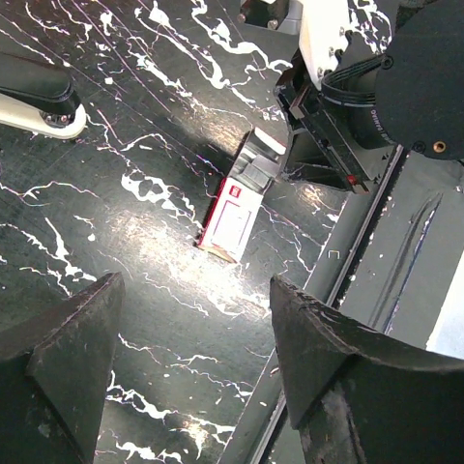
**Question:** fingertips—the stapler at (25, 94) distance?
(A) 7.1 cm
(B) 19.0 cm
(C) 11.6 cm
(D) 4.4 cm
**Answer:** B

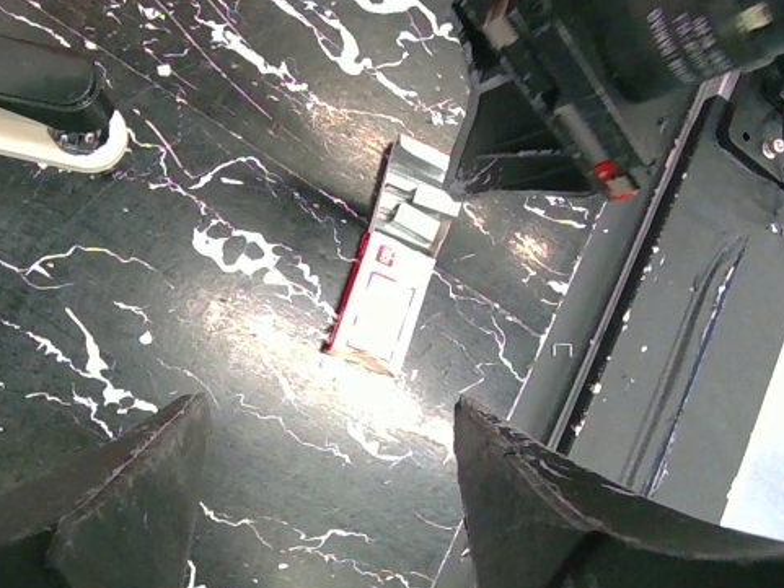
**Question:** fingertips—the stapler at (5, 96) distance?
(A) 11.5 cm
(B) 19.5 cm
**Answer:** B

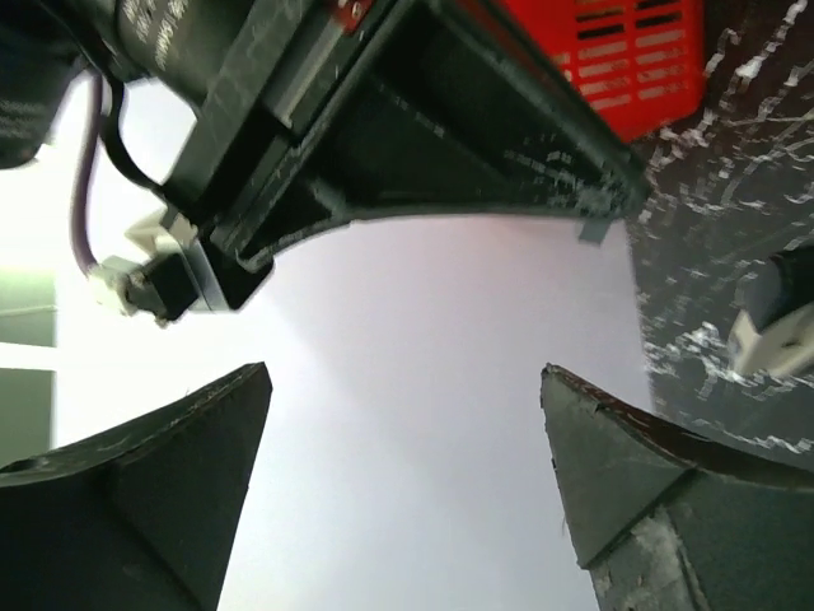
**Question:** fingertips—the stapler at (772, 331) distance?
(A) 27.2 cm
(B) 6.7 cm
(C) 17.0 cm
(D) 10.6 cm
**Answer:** A

